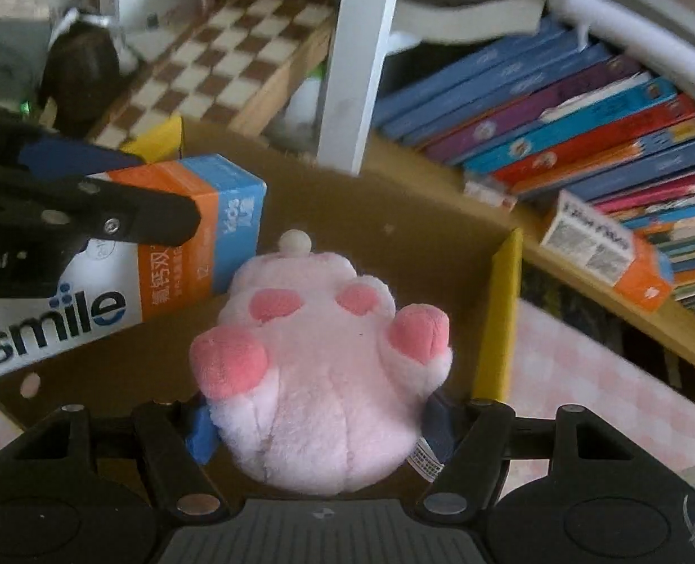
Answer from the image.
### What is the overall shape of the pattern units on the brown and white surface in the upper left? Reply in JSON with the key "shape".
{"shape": "square"}

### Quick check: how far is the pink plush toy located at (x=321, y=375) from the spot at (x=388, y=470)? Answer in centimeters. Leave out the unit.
3.7

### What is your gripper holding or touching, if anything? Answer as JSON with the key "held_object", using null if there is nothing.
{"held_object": "pink plush toy"}

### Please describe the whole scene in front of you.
A pink plush toy is in front of you, over an open box with yellow edges, and a carton with 'smile' printed on it is to the left. Behind them, colourful books lean in a row on a wooden shelf with a white post. A pink and white checked cloth is on the right, and a brown and white checked surface is at the upper left.

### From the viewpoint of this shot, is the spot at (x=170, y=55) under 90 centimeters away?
Yes.

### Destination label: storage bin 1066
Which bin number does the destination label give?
The label gives bin number 1066.

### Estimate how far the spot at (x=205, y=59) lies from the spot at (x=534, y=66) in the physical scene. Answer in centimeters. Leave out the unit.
31.4

